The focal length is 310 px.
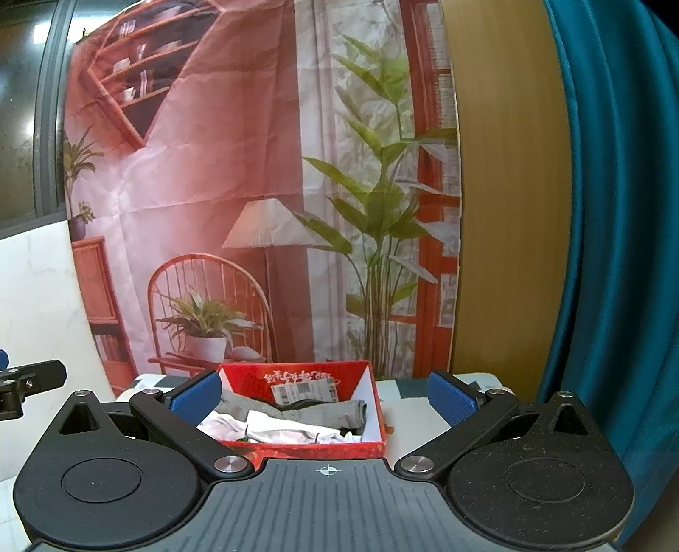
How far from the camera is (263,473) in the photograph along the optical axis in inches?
2.16

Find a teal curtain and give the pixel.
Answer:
(615, 212)

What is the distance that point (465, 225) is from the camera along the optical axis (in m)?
0.737

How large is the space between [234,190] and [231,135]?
149 mm

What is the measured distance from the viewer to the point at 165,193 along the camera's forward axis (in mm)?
788

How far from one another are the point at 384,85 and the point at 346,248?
43.8cm

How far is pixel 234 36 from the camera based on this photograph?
2.053 ft

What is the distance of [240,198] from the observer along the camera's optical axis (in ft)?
2.549

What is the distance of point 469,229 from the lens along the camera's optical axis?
735 millimetres

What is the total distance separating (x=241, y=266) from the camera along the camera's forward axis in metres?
0.837

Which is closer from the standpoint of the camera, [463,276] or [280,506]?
[280,506]

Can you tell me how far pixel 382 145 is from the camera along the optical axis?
70.5 centimetres

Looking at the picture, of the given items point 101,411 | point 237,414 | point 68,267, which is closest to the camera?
point 101,411

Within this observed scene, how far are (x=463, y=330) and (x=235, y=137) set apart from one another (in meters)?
0.802

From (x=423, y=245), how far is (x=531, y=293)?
1.035 feet

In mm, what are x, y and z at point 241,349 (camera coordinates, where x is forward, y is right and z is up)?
(920, -248, -163)

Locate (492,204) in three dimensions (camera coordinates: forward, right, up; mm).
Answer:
(684, 417, 224)

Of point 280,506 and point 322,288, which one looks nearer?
point 280,506
